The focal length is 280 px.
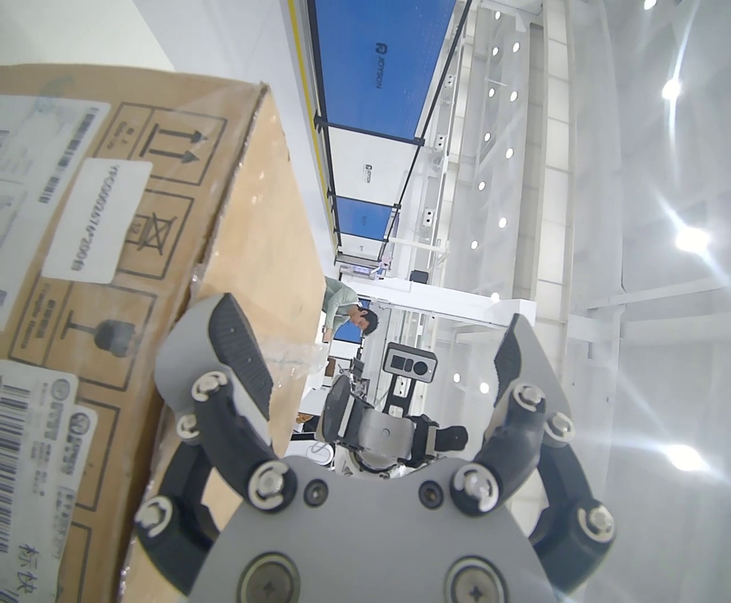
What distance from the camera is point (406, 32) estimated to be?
5.906ft

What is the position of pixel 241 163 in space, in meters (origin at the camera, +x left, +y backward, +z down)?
(0.053, -0.107, -0.056)

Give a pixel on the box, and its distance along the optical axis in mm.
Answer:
[143, 228], 94 mm

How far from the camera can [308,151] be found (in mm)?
2796

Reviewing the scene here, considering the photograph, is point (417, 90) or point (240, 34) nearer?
point (240, 34)

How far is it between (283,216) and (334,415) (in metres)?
0.174

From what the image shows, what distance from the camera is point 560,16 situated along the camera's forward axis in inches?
199.70

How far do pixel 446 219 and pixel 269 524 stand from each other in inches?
297.29

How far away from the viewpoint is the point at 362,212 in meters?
4.341

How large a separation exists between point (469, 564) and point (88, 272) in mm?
137

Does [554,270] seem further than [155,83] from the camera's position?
Yes

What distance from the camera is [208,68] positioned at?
1.133 metres

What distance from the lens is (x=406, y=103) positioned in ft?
7.725

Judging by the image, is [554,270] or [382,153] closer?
[382,153]

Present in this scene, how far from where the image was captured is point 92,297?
87 millimetres

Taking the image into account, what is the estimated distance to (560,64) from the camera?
504.7cm

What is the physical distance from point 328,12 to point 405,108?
3.035ft

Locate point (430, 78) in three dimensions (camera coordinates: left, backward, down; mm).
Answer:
(-451, -2093, -1766)
